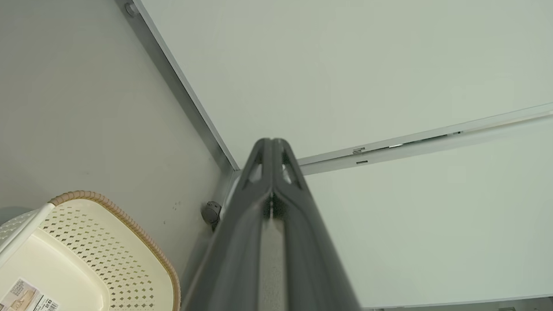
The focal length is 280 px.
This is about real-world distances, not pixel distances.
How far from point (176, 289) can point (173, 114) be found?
505 millimetres

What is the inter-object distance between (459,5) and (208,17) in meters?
0.57

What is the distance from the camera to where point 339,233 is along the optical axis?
114.8 centimetres

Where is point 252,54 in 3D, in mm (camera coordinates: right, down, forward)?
(-61, -263, 716)

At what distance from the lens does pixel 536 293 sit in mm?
1268

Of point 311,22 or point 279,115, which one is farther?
point 279,115

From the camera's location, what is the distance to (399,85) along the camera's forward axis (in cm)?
73.3

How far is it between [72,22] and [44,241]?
0.44 meters

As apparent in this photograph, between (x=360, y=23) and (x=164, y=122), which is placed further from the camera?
(x=164, y=122)

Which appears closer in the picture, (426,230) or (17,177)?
(17,177)

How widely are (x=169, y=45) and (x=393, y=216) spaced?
928 millimetres

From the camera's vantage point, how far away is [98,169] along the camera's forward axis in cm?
56.5

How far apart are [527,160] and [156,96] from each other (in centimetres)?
108.8

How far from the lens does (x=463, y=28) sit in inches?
24.55

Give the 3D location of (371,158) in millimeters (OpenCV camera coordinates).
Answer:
(297, 7, 900)

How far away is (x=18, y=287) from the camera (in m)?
0.39

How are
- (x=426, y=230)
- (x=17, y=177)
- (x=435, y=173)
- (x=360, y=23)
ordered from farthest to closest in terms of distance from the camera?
(x=426, y=230) > (x=435, y=173) > (x=360, y=23) > (x=17, y=177)

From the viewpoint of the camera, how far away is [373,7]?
2.022 feet

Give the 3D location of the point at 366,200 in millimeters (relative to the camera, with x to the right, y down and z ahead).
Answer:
(313, 154, 1015)

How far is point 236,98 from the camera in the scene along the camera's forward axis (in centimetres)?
80.7

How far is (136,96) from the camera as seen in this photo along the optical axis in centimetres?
69.7

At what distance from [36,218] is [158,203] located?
0.41m

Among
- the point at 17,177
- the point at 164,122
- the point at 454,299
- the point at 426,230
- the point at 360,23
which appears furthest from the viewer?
the point at 454,299
